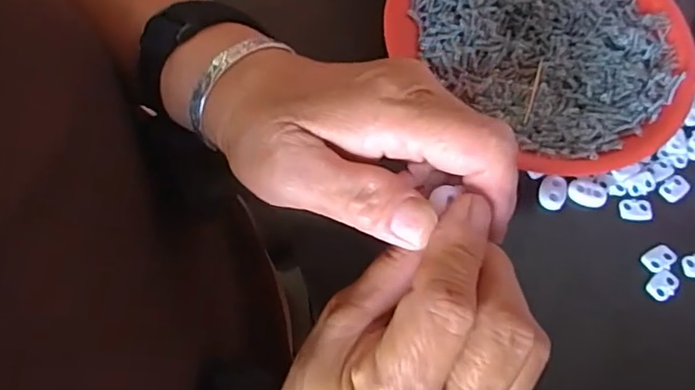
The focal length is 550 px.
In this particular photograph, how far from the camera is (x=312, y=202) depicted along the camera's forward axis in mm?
190

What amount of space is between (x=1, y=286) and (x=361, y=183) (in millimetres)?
118

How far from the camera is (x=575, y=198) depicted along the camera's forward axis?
337 mm

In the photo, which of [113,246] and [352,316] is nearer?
[352,316]

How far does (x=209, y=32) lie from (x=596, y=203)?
0.24m

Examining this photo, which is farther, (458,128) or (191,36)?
(191,36)

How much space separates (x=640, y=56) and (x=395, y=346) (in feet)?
0.98

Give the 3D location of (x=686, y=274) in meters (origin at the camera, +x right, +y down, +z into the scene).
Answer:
(0.198, 0.047, 0.328)

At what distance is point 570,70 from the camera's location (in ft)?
1.20

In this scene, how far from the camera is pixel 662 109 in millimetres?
347

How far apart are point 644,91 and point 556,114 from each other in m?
0.06

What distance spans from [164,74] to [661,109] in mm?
294

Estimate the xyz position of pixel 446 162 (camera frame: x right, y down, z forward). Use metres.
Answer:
(0.033, -0.011, 0.187)

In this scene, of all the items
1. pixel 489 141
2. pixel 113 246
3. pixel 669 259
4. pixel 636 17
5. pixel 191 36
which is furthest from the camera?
pixel 636 17

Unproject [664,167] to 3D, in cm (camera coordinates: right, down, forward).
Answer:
(19.9, -1.7, 35.4)

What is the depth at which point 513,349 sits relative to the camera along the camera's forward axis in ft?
0.56

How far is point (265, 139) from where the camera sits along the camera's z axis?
192 millimetres

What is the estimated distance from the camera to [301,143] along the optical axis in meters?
0.19

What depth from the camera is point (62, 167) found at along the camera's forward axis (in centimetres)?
20.3

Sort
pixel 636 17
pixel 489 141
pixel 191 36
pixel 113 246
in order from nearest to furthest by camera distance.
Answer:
pixel 489 141 < pixel 113 246 < pixel 191 36 < pixel 636 17

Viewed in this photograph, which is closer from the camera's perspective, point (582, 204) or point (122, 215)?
point (122, 215)

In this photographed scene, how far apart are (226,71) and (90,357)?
0.402ft

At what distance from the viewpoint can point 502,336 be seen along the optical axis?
6.66 inches
